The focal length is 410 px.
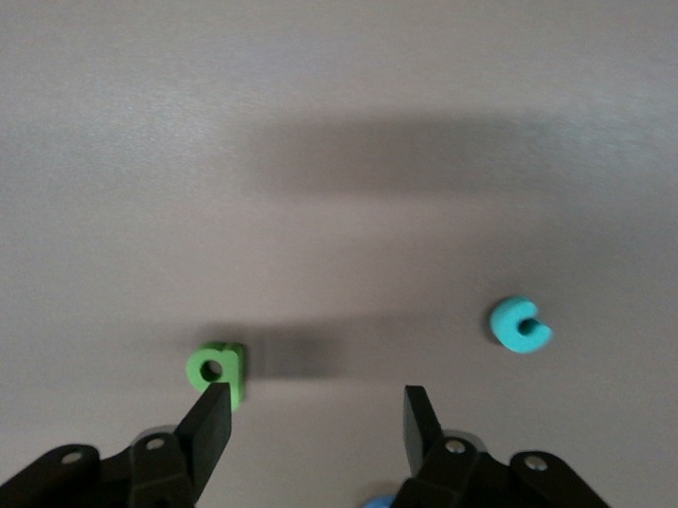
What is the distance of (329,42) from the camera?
0.541 ft

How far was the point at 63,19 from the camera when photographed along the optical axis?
0.524 ft

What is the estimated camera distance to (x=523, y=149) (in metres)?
0.178

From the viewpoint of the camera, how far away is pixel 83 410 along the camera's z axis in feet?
0.671

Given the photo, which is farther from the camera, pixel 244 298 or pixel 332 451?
pixel 332 451

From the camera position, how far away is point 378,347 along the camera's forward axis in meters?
0.200

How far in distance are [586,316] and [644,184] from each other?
0.066m

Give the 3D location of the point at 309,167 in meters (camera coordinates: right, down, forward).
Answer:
(-0.014, -0.039, 0.177)

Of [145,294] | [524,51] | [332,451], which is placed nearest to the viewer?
[524,51]

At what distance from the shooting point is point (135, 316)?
19.3cm

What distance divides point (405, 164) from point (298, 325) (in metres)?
0.089

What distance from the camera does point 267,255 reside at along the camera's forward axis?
187 millimetres

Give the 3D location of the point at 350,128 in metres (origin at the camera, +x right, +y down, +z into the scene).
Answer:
(0.003, -0.055, 0.174)

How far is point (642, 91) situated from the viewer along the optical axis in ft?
0.570

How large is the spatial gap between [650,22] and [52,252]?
27.4 centimetres

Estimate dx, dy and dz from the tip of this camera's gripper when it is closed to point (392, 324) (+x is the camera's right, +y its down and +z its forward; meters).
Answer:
(0.034, -0.031, 0.033)

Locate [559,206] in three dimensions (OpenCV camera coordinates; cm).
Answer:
(9.9, -2.3, 18.5)

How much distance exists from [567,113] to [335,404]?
0.173m

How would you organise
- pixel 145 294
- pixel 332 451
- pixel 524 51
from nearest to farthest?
pixel 524 51 < pixel 145 294 < pixel 332 451

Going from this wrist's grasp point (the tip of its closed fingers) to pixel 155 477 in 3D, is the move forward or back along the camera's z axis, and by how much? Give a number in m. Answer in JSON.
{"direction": "back", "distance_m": 0.073}

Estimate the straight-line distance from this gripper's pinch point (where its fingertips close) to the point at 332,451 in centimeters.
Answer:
6.5

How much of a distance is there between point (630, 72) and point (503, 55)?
0.055 m

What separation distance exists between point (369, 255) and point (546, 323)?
0.094 metres

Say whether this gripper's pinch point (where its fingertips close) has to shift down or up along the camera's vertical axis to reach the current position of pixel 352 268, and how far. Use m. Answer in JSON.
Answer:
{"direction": "up", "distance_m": 0.058}

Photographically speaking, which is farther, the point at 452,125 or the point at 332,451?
the point at 332,451

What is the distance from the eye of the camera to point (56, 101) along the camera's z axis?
0.167 m
